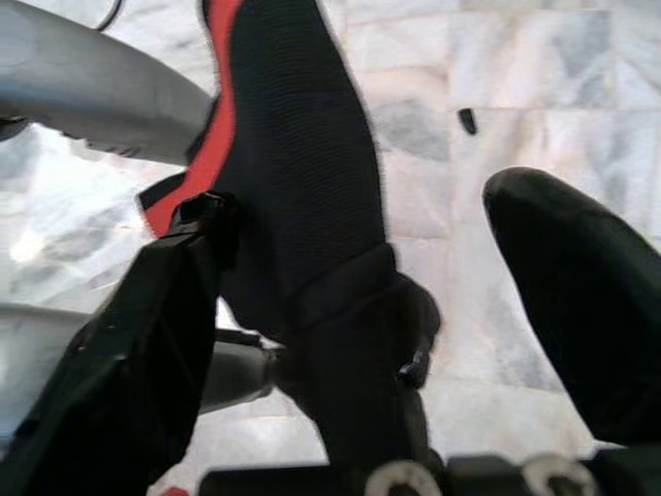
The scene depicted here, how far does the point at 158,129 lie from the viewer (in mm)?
382

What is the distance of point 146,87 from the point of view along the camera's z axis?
0.36 metres

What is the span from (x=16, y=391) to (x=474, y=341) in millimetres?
735

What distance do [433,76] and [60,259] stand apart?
1017mm

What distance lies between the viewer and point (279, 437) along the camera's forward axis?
82.2 cm

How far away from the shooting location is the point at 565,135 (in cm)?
89.0

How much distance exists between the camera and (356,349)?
9.0 centimetres

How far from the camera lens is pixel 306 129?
103 millimetres

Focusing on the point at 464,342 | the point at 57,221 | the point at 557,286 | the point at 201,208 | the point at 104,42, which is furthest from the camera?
the point at 57,221

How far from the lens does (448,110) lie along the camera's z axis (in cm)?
95.3

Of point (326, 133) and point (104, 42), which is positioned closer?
point (326, 133)

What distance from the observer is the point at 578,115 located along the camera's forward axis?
2.947 feet

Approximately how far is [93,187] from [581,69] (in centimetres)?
121.5

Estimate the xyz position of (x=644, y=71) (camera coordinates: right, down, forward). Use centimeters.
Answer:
(68.2, -36.9, 90.1)

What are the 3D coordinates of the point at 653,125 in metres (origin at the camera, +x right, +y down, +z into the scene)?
(0.675, -0.243, 0.868)

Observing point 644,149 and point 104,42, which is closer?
point 104,42

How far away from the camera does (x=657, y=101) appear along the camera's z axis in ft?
2.89

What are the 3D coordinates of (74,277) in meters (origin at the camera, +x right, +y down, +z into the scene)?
(-0.627, 0.087, 1.015)

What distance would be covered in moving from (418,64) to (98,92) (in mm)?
841

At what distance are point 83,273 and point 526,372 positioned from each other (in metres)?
1.02

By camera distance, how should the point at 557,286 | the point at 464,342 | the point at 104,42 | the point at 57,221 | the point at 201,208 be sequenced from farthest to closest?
the point at 57,221, the point at 464,342, the point at 104,42, the point at 201,208, the point at 557,286

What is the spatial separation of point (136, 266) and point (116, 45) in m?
0.35
